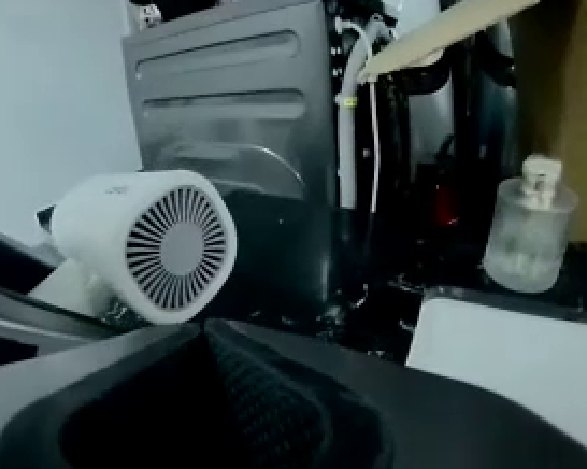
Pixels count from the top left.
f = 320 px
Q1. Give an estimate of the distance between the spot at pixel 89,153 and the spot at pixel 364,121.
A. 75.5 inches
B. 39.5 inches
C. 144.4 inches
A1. A. 75.5 inches

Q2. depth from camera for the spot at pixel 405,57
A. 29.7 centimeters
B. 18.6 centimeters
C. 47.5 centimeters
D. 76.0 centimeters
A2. A. 29.7 centimeters

